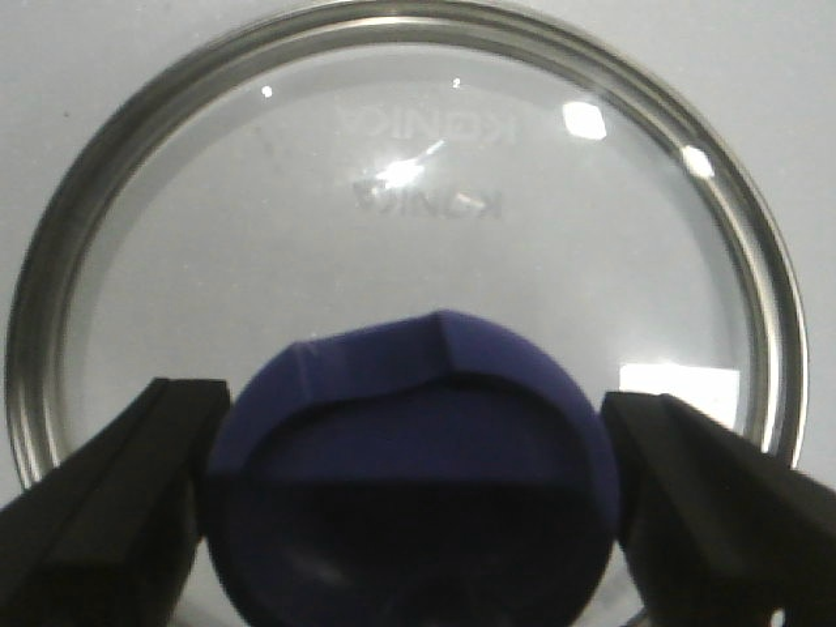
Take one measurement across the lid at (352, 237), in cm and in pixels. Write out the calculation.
True size ≈ 16.1 cm
Endpoints: (32, 246), (772, 226)
Apparent size = √((772 − 32)² + (246 − 226)²) = 740 px
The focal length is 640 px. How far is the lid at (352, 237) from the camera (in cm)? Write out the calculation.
Depth = focal length × true size / apparent size = 640 × 16.1 / 740 = 13.9 cm
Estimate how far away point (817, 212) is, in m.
0.151
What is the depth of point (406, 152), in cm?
14.9
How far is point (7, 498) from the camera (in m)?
0.156
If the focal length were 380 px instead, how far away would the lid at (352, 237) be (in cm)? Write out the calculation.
Depth = focal length × true size / apparent size = 380 × 16.1 / 740 = 8.3 cm
